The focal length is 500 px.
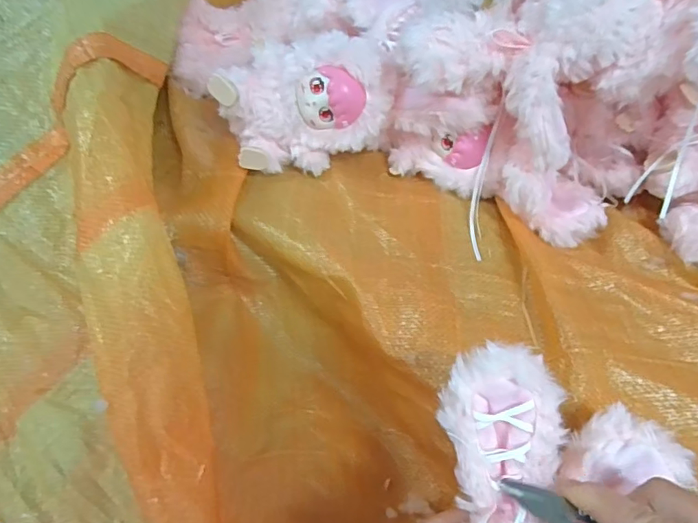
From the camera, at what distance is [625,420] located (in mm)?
278

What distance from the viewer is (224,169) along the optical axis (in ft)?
1.472

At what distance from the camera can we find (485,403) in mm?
252

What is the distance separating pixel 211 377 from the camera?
394 millimetres

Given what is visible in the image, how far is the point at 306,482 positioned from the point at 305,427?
4.6 centimetres

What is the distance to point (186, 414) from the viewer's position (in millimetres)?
319

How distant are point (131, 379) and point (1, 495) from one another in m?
0.178

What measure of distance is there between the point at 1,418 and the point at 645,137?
0.580m

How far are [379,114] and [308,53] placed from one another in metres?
0.075

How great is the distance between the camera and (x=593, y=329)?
0.340m

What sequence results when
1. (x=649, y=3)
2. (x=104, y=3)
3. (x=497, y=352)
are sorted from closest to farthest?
1. (x=497, y=352)
2. (x=649, y=3)
3. (x=104, y=3)

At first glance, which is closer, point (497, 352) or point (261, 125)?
point (497, 352)

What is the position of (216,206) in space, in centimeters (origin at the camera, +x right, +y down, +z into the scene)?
(-11.2, -4.6, 42.8)

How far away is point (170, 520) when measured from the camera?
0.294m

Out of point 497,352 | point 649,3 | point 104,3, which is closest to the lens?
point 497,352

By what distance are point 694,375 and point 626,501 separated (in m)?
0.154

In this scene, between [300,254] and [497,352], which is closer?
[497,352]

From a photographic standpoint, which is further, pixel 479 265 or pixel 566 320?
pixel 479 265

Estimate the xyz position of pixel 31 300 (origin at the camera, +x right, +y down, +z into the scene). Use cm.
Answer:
(-23.9, 3.0, 38.9)

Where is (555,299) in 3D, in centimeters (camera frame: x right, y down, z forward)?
(14.6, 2.7, 35.0)

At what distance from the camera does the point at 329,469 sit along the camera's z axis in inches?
15.37

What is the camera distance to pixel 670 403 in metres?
0.320

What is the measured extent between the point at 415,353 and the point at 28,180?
32.2 cm
